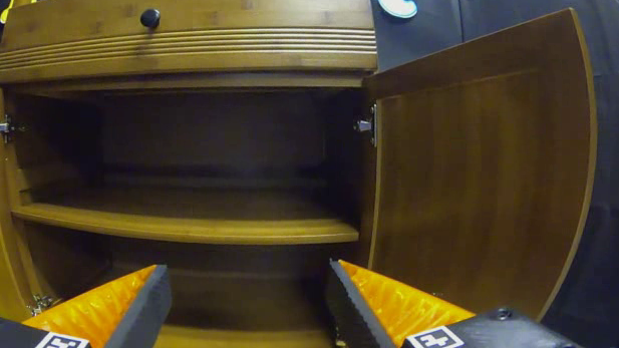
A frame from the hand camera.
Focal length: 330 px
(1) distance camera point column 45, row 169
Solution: 17.3 inches
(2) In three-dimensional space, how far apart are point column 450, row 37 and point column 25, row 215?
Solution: 54.1 inches
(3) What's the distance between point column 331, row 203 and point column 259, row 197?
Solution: 5.6 inches
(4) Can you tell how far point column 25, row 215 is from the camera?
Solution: 13.8 inches
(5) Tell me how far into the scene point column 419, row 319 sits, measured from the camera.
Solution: 3.9 inches
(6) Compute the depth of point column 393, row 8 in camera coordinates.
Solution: 37.5 inches
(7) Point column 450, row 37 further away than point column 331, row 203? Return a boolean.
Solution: true
